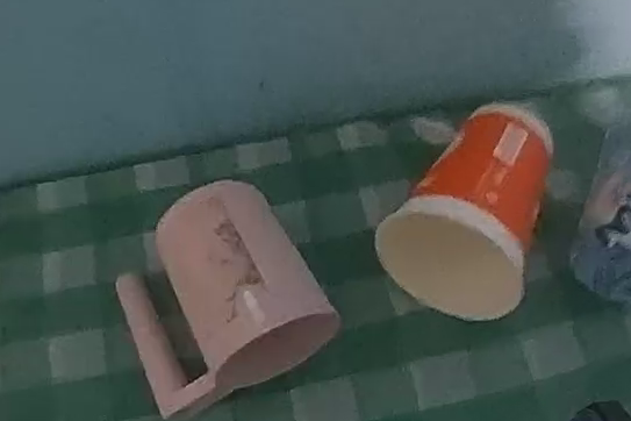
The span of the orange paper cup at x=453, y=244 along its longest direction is 0.12 m.
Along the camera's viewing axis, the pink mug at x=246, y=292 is 0.35 m out.
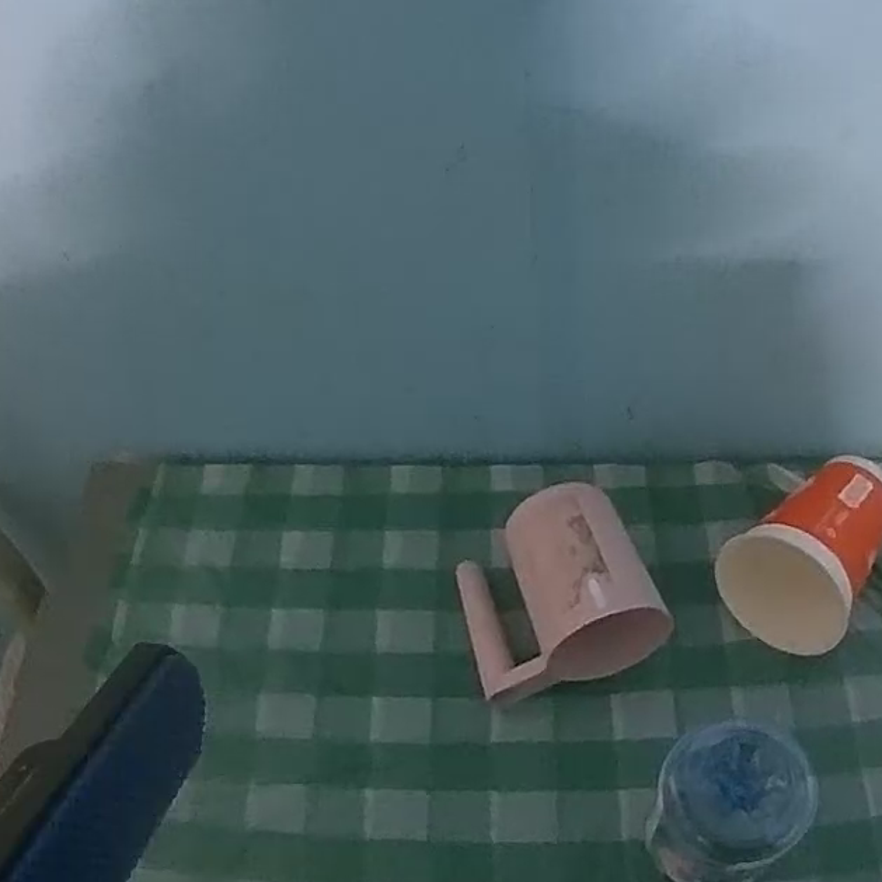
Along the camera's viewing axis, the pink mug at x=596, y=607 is 0.43 m out.
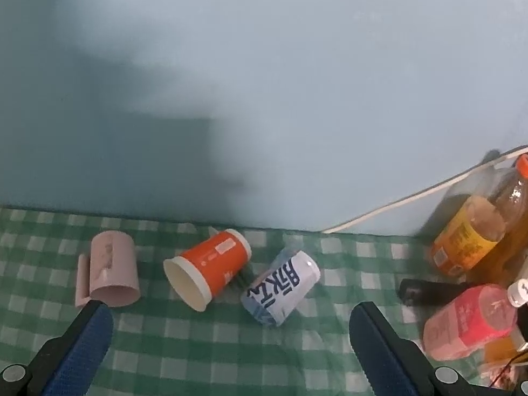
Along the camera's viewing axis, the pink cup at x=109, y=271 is 0.42 m out.
